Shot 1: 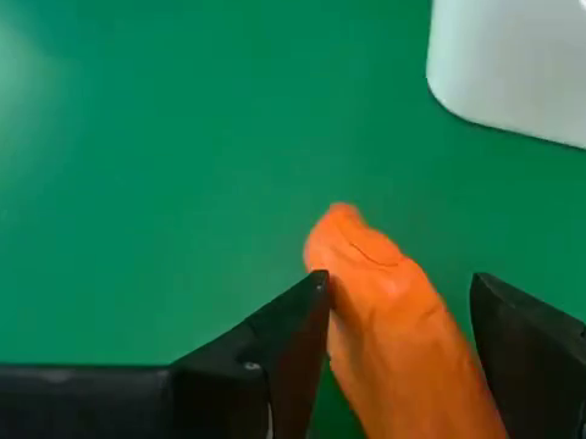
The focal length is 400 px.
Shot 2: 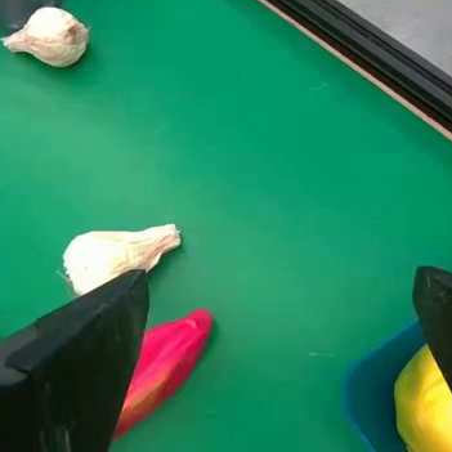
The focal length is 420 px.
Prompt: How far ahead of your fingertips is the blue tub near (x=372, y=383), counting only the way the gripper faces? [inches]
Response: 3.5 in

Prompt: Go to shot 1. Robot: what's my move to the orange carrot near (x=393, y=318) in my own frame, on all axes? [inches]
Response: right: 0.0 in, down: 0.1 in, back: 0.4 in

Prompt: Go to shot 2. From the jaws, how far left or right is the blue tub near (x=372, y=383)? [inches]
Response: right: 2.5 in

